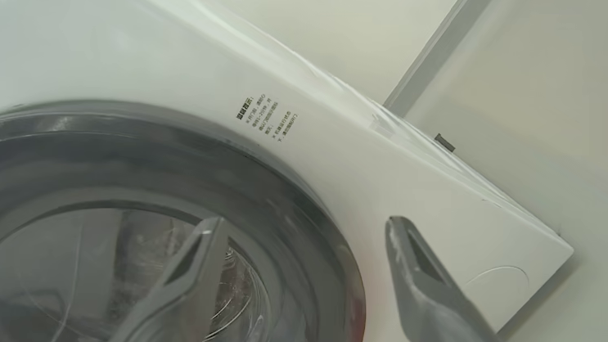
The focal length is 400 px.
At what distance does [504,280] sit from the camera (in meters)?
0.480

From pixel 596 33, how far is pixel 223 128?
63.6 cm

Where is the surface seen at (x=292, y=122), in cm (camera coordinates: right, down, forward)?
(-1.0, -4.4, 38.1)

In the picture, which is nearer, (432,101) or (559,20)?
(559,20)

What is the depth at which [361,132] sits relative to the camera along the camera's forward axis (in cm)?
39.4

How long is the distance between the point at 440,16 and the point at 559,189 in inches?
20.88

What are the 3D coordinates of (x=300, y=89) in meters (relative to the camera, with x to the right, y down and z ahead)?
(-0.003, -0.072, 0.376)

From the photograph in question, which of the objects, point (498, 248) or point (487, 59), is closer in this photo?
point (498, 248)

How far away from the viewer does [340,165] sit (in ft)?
1.312

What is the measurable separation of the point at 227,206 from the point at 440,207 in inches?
8.83

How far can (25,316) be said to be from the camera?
43.2cm

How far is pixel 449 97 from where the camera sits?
96.5 cm

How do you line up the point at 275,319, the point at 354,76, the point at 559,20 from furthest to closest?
the point at 354,76 > the point at 559,20 > the point at 275,319

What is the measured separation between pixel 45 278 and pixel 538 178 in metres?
0.674

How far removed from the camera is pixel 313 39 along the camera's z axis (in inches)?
36.62

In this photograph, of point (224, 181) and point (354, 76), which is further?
point (354, 76)

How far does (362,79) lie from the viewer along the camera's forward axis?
3.225 feet

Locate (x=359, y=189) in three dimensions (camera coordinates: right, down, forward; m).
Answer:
(0.056, 0.019, 0.411)

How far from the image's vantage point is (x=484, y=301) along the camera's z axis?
1.588 ft

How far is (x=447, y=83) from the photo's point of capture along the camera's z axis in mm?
1005

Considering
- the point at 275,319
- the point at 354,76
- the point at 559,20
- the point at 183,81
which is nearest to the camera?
the point at 183,81

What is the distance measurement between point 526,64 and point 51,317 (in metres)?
0.858

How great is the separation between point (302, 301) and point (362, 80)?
0.676 meters
